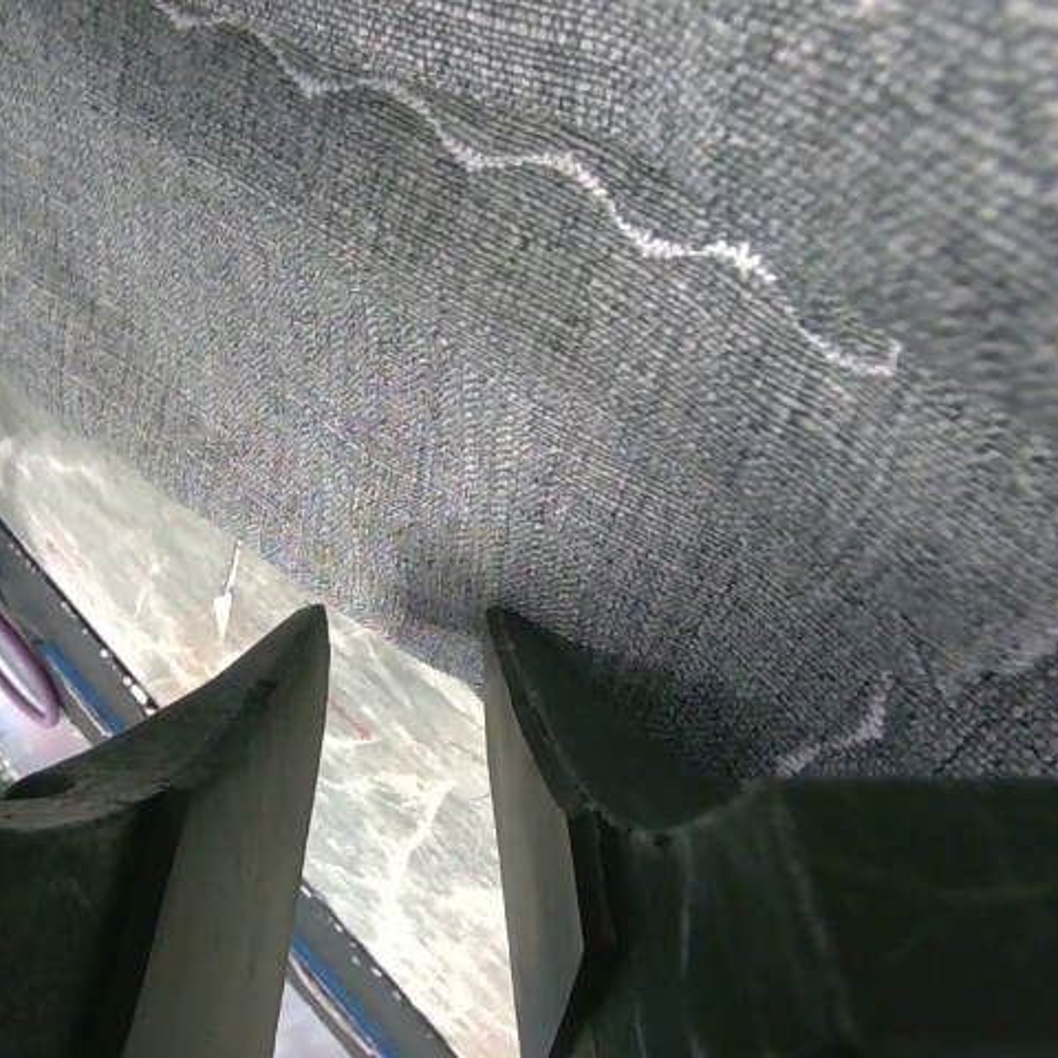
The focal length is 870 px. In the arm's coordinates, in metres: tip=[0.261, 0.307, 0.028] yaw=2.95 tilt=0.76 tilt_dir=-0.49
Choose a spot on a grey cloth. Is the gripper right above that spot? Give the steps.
Grey cloth: at (677, 329)
Spot straight below the gripper: (438, 605)
Gap right in the picture ≈ 0.035 m
Gap up in the picture ≈ 0.064 m
Picture right, in the arm's axes = (cos(yaw), sin(yaw)) = (cos(2.95), sin(2.95)) = (-0.982, 0.190)
Picture up, in the arm's axes = (-sin(yaw), cos(yaw)) = (-0.190, -0.982)
Move = gap right · picture right + gap up · picture up = 0.035 · (-0.982, 0.190) + 0.064 · (-0.190, -0.982) = (-0.047, -0.056) m
New position = tip + move = (0.261, 0.307) + (-0.047, -0.056) = (0.214, 0.251) m
Length of the move = √((-0.047)² + (-0.056)²) = 0.073 m
Lined up (within 0.02 m)? 0.073 ≥ 0.02, so no
